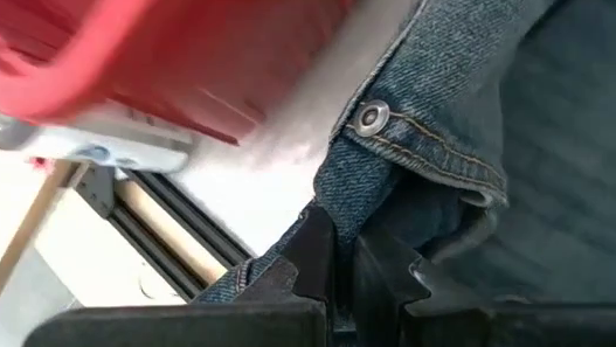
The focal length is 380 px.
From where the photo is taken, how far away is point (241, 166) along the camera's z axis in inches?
15.40

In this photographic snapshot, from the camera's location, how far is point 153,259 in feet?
1.303

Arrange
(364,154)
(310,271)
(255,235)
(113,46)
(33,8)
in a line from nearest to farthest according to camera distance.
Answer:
(310,271)
(364,154)
(113,46)
(33,8)
(255,235)

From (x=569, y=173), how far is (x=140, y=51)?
31.0 cm

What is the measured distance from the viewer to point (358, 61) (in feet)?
1.194

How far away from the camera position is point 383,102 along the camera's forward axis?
0.323ft

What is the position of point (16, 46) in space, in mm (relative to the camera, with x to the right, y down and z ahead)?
(-140, -61, 176)

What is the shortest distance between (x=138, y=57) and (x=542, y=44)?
306 mm

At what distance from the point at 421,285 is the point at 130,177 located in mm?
411

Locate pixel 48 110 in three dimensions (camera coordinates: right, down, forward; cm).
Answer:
(-10.4, -2.5, 14.9)

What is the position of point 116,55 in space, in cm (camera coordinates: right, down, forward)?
(-7.4, -4.6, 14.3)

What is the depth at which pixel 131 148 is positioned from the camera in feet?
1.054

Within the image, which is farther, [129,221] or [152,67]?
[129,221]

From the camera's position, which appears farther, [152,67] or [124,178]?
[124,178]

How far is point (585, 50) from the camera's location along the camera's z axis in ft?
0.965

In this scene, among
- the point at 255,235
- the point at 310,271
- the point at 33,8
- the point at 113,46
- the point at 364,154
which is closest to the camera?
the point at 310,271

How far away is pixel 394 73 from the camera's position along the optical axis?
0.330ft

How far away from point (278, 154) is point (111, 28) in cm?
24.7

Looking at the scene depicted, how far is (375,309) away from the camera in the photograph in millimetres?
72

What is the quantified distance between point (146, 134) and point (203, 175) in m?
0.086

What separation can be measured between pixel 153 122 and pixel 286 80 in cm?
12.6

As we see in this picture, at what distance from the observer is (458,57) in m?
0.102

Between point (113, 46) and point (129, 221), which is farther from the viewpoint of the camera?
point (129, 221)
